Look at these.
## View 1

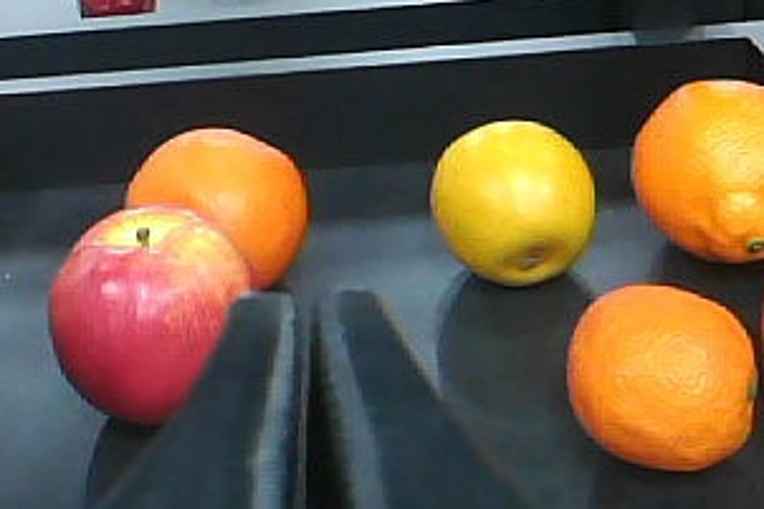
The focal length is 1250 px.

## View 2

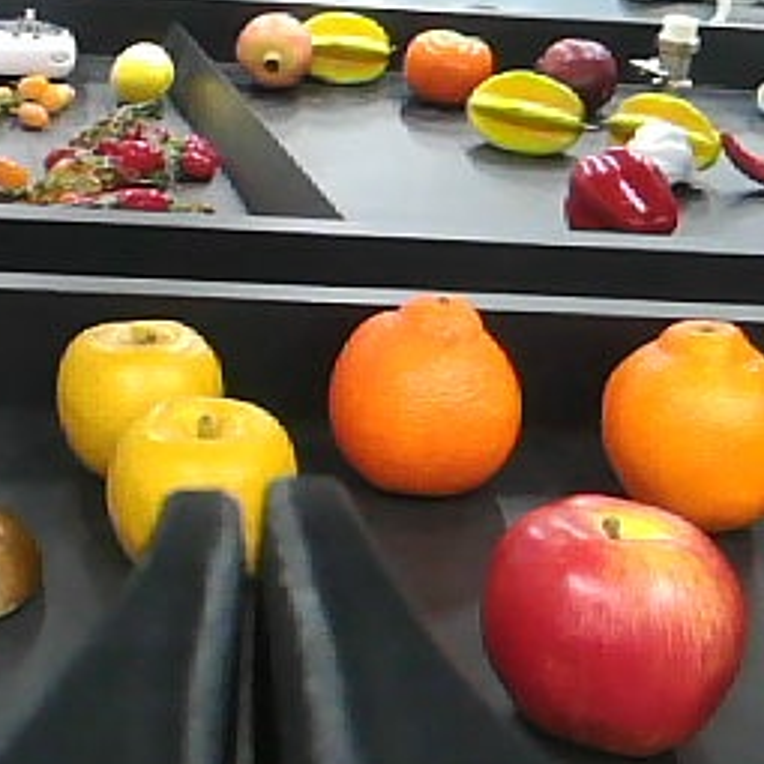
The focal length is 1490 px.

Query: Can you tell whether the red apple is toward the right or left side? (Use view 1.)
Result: left
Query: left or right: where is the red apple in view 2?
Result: right
